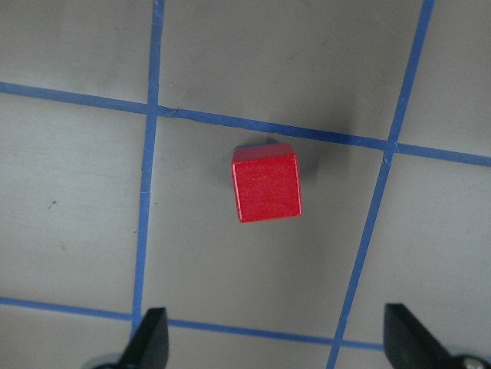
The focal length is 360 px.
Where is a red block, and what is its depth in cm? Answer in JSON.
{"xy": [265, 169], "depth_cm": 26.3}
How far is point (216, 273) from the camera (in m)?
0.395
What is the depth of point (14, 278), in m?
0.395
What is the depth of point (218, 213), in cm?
37.5
